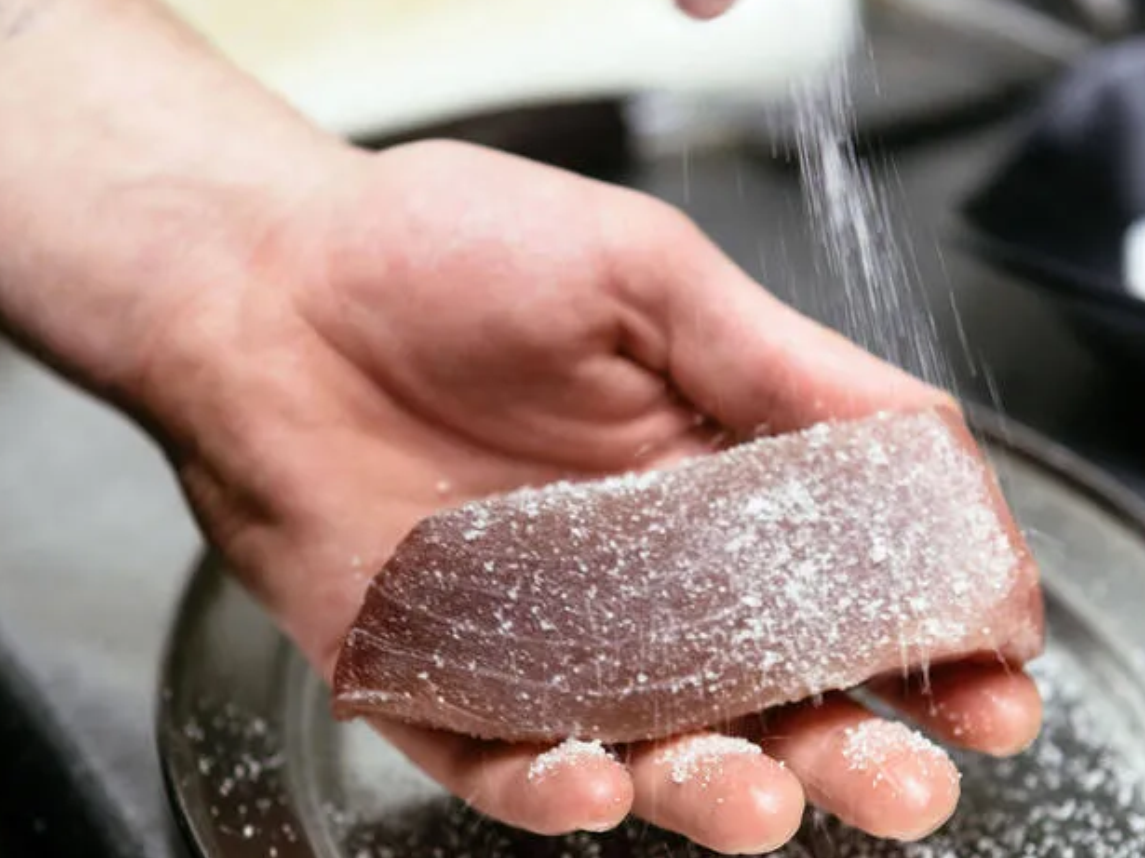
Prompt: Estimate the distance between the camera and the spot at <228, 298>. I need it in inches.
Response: 21.6

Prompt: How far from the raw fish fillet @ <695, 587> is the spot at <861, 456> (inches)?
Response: 1.7

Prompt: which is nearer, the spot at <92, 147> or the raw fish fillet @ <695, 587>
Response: raw fish fillet @ <695, 587>

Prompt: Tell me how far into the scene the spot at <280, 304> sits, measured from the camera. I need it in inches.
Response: 21.4

